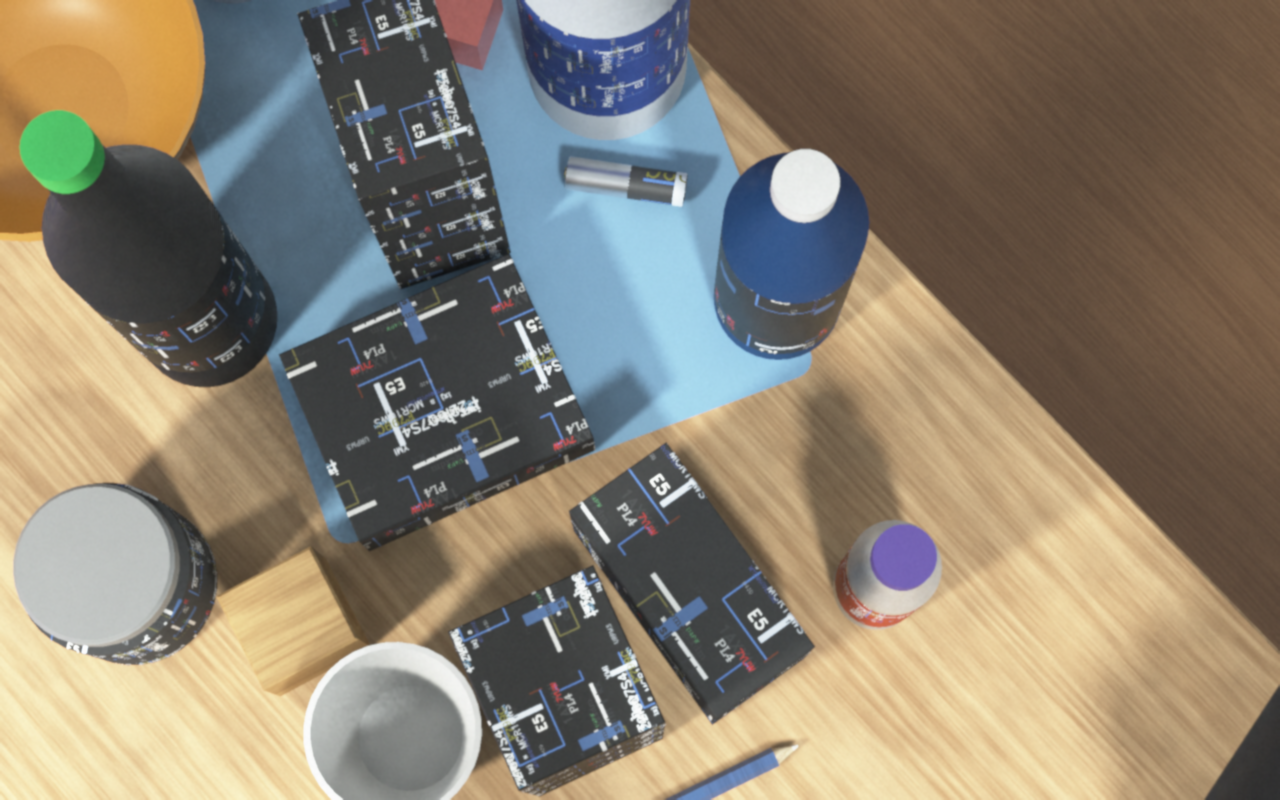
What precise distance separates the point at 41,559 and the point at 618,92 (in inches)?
14.58

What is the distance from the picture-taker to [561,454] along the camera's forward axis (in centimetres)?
111.0

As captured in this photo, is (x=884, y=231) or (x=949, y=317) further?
(x=884, y=231)

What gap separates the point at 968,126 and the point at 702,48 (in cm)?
24.1

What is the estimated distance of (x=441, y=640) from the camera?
1.125m

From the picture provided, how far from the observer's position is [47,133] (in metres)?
0.865

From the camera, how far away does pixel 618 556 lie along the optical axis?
41.58 inches

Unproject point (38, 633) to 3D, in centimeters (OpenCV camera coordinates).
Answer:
(-31.6, 12.3, 112.7)

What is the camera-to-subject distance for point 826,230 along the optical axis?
3.214ft

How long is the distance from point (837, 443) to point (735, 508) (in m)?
0.065

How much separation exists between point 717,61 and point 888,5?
15.9 cm

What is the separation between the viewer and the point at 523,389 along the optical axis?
1.107m

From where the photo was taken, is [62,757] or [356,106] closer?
[356,106]

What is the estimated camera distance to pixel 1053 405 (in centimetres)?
180.8

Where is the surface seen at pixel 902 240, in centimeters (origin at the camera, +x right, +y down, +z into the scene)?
(22.5, -13.7, 183.6)

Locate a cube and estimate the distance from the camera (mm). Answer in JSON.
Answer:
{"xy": [293, 621], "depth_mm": 1074}

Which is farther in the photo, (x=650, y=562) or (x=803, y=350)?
(x=803, y=350)

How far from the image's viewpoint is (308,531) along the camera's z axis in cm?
113.7
